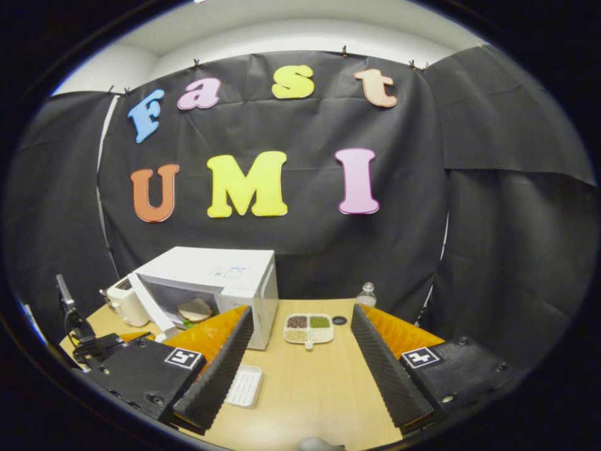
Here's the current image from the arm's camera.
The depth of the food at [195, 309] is 54.8 centimetres.
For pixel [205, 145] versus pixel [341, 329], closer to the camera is pixel [341, 329].
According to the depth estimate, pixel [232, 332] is 10.0 centimetres from the camera.
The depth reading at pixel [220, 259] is 59.4 centimetres.
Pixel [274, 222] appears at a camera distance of 82.0 centimetres.
